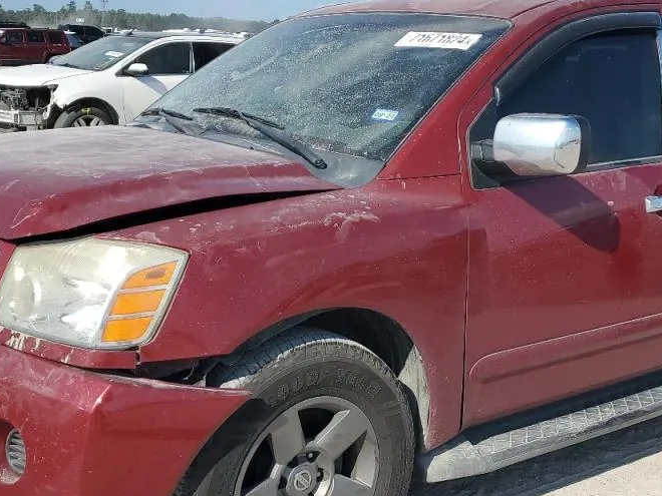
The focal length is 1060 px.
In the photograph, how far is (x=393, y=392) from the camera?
3.21 meters

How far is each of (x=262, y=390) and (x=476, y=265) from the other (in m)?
0.90

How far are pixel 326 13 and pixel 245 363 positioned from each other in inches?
80.4

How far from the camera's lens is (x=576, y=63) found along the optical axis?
383 centimetres

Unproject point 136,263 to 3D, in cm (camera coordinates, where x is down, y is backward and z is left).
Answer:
(4, -272, 49)

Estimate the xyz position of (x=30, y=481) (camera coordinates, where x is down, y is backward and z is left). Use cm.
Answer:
(59, -271, 76)

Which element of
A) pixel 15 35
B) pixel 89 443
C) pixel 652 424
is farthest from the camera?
pixel 15 35

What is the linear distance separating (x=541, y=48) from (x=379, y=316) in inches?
46.0

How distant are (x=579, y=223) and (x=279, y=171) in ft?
3.71

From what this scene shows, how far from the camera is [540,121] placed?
3.21 m

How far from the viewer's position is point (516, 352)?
3570 mm

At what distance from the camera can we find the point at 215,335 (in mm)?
2770

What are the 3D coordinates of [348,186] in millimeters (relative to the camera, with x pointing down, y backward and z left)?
(-185, -3228, -54)

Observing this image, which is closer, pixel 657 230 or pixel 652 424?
pixel 657 230

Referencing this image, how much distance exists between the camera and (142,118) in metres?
4.23

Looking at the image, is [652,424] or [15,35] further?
[15,35]

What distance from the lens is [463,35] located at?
3730 millimetres

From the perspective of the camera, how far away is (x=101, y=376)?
266 cm

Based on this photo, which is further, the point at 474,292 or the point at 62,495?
the point at 474,292

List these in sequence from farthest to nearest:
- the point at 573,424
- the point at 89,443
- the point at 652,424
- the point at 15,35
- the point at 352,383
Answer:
the point at 15,35 > the point at 652,424 > the point at 573,424 > the point at 352,383 > the point at 89,443

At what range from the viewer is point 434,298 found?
3.28 metres

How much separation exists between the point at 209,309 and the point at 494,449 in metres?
1.30

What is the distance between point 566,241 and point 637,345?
0.66m
